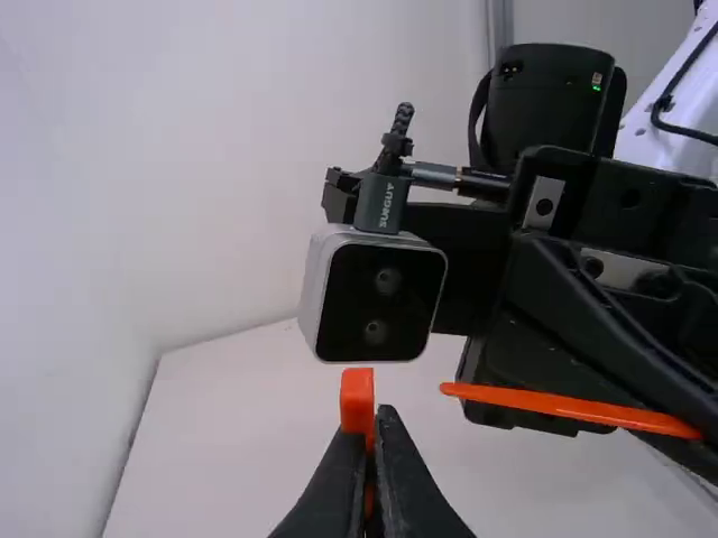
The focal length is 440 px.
Relative to the camera, the strap seen at [561, 409] sits at a depth of 9.6 centimetres.
From where the picture was taken, point [38, 423] is about 52.5 centimetres away.
Point [408, 91] lies at roughly 83.4 centimetres from the camera.
The depth of point [192, 24] is 70.4 centimetres.
